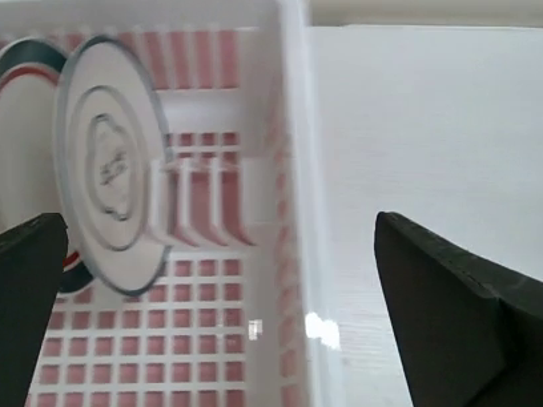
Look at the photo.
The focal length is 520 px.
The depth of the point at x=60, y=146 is 292mm.
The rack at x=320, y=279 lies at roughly 292mm from the camera.
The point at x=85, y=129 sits 325mm from the camera.
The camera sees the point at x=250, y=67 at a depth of 428mm.
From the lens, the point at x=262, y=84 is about 432mm away.
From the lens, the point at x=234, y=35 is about 396mm away.
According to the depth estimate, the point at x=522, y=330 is 77mm from the camera.
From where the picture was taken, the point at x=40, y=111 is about 342mm away.
